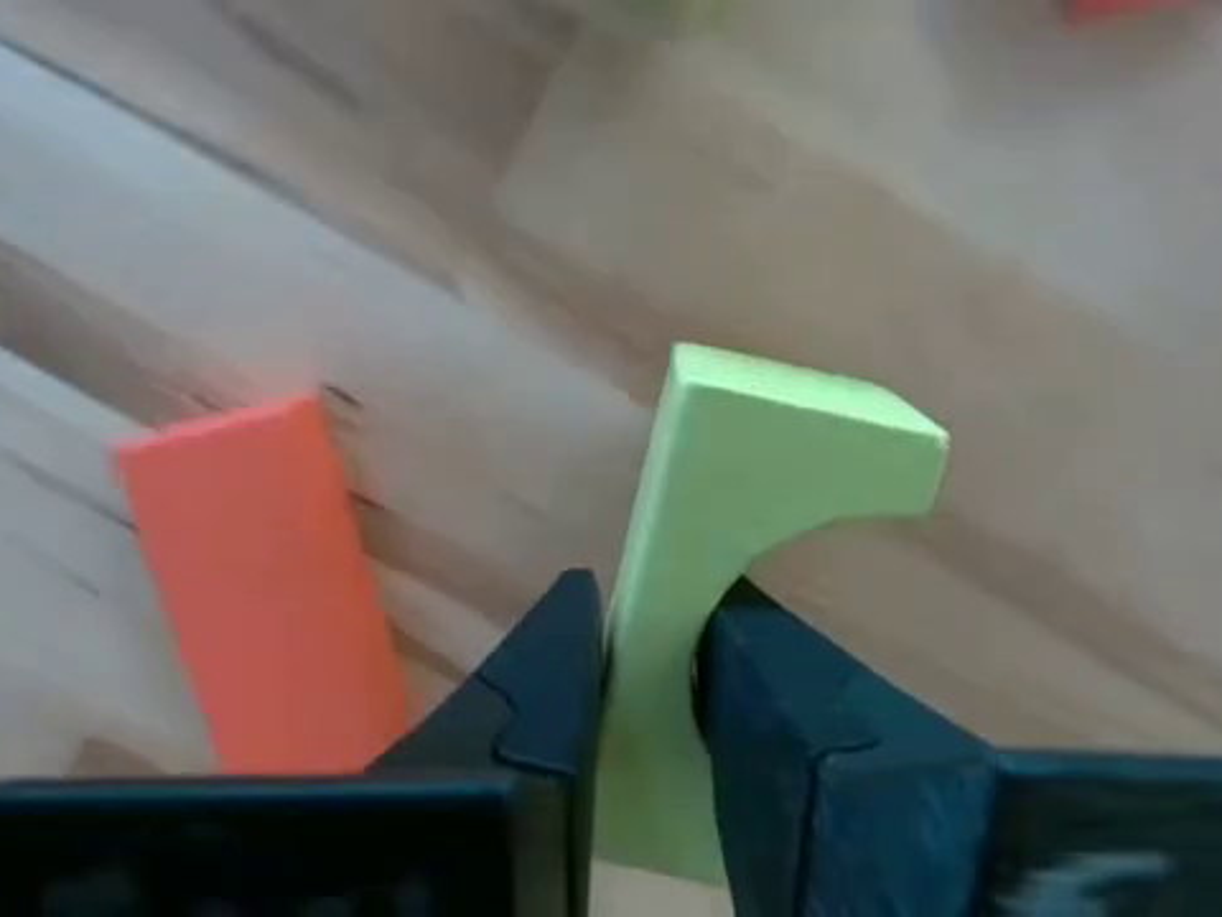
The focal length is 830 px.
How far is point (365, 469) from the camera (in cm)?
13.4
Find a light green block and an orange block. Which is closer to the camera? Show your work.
Light green block: at (793, 449), depth: about 8.7 cm
Orange block: at (232, 480), depth: about 12.2 cm
Depths: 8.7 < 12.2
Closer: light green block
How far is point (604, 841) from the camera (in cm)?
9.8
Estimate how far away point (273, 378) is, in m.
0.133
